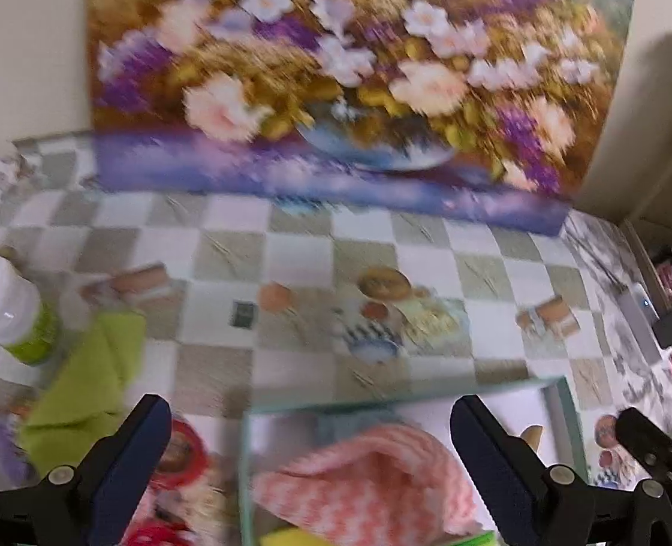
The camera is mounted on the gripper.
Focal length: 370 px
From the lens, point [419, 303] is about 0.346 m away.
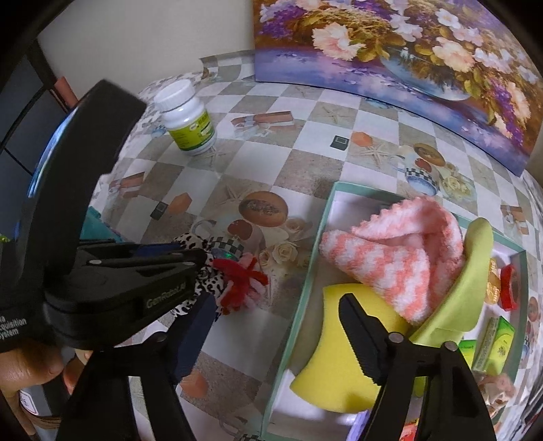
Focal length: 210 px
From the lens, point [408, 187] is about 0.201 m away.
